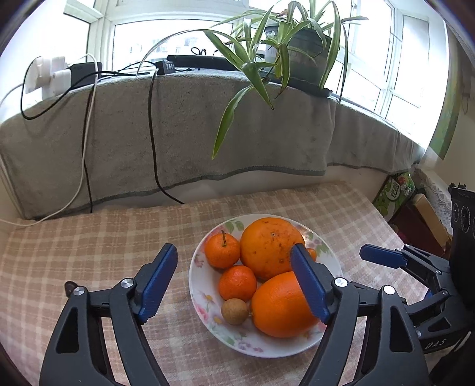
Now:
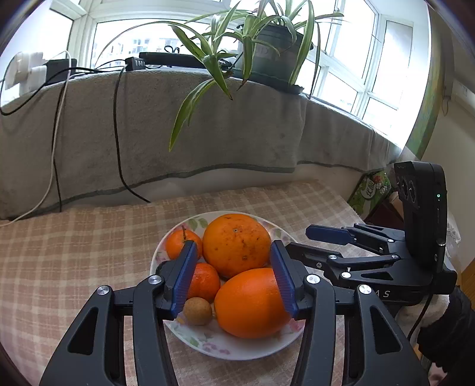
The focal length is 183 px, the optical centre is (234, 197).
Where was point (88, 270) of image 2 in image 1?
[123, 271]
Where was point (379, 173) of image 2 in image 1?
[403, 174]
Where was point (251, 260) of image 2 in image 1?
[287, 263]
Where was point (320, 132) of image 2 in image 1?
[348, 134]
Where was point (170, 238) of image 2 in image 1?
[209, 241]
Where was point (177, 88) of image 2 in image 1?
[211, 92]
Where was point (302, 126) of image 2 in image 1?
[332, 129]
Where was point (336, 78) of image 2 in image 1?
[359, 75]
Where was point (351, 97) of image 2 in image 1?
[375, 94]
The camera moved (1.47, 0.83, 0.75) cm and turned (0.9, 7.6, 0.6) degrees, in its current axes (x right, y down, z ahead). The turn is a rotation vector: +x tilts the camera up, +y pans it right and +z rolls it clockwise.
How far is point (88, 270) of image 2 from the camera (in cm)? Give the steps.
Match in image 1: (123, 271)
Lens distortion: too large to triangulate
Depth by eye ≈ 15.5 cm
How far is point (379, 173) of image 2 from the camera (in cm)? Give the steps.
Match in image 1: (403, 174)
Lens distortion: too large to triangulate
Depth by eye ≈ 59.0 cm
